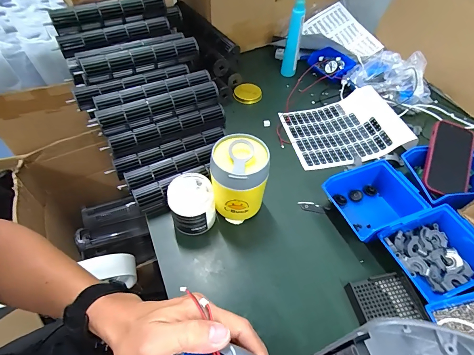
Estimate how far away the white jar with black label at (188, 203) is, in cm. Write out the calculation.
Edge pixels: (191, 172), (191, 235)
Physical size ≈ 10.5 cm
Size in the image = 235 - 172 = 63 px
Focal length ≈ 290 px
Depth = focal length × physical size / size in the image = 290 × 10.5 / 63 = 48.3 cm
